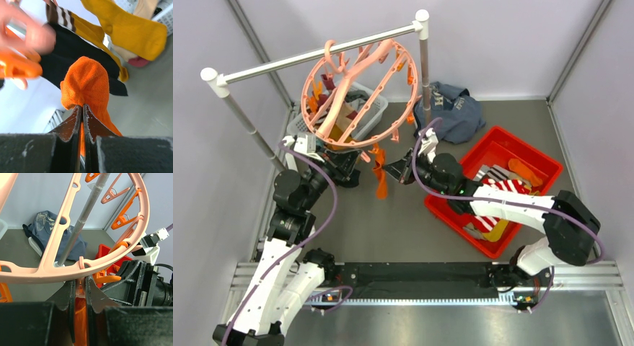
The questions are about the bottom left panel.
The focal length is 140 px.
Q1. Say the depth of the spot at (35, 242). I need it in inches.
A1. The depth is 23.0 inches.

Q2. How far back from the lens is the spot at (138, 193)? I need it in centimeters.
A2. Looks like 22.6 centimeters.

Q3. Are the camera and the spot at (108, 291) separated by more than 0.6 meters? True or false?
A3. False.

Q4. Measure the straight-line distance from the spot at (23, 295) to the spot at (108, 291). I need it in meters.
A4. Estimated: 0.322 meters.

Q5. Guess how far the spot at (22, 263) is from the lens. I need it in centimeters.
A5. Maybe 51.9 centimeters.

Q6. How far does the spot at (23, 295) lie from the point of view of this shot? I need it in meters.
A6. 0.442 meters, roughly.

